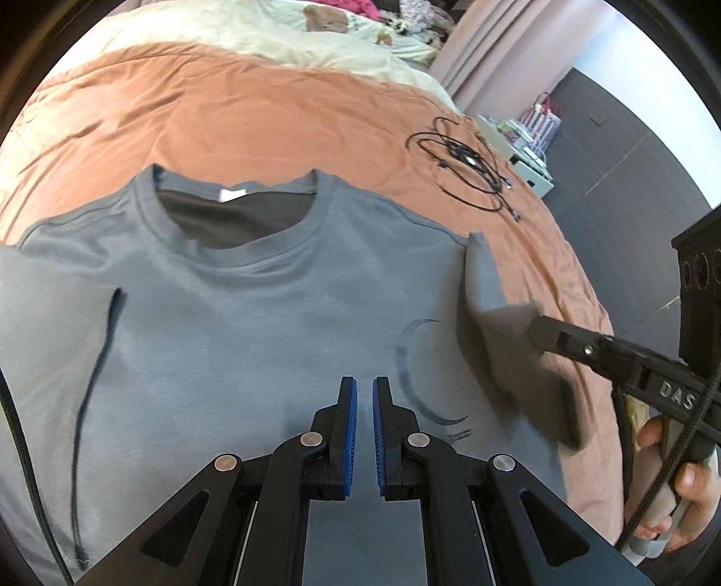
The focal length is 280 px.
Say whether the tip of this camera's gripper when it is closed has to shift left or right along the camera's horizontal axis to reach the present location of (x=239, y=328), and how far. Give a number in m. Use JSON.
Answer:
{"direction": "left", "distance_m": 0.076}

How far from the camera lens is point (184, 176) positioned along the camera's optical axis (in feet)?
0.646

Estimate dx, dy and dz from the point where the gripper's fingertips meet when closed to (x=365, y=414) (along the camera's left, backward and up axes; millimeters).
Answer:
(-3, -35, -30)

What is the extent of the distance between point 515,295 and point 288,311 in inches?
10.61

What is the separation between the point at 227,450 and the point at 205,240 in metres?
0.145

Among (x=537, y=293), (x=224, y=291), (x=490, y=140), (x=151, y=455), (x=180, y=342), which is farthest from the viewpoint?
(x=490, y=140)

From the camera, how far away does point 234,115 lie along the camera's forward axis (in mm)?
261

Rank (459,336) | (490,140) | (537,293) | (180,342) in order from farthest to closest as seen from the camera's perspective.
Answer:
(490,140) > (537,293) > (459,336) > (180,342)

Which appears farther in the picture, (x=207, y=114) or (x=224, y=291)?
(x=207, y=114)

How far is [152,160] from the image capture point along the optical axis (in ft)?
0.619

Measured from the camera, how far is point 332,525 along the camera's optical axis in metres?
0.124

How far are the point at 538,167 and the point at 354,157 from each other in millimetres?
1253

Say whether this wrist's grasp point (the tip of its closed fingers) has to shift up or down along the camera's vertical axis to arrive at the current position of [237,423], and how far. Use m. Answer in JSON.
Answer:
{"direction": "down", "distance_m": 0.027}

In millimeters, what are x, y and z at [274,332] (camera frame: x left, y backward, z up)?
(55, -170, -14)

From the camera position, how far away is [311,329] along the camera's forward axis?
0.596 ft

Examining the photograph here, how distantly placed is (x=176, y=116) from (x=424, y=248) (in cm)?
35.1

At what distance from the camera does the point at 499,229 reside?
0.373m

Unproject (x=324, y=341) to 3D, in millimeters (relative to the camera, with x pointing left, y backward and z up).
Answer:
(24, -181, -20)

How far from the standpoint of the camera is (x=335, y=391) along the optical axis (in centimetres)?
16.7

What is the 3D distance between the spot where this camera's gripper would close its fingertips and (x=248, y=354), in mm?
73

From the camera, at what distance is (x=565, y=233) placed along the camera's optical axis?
112.2cm

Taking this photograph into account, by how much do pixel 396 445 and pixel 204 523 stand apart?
5.4 cm

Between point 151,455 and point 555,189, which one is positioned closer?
point 151,455

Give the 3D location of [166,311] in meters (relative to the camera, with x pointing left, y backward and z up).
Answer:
(0.123, -0.144, 0.000)

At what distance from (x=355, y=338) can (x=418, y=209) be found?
19.2cm

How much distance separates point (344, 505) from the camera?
13.3 centimetres
